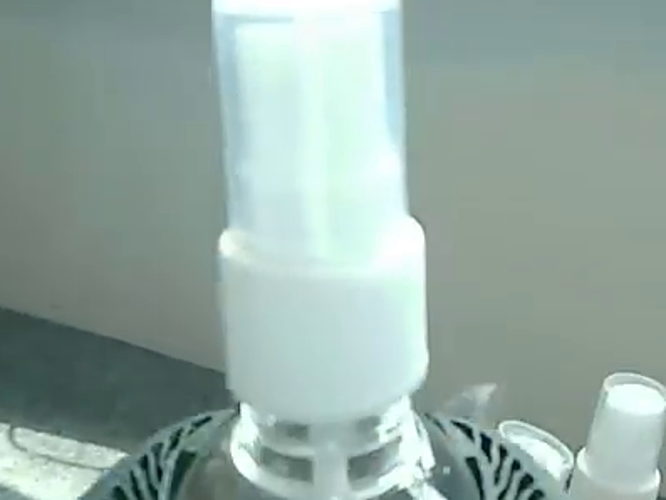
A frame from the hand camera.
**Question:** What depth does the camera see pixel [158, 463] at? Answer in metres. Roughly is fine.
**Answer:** 0.10 metres

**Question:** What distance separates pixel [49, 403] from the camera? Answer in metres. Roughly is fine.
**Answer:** 0.45 metres

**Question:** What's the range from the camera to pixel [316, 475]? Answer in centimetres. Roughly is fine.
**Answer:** 9 centimetres

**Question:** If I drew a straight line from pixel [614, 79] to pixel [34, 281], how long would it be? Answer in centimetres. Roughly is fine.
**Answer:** 42 centimetres

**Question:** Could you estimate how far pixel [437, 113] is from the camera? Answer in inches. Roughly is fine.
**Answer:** 15 inches

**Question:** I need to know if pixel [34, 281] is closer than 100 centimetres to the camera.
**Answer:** yes

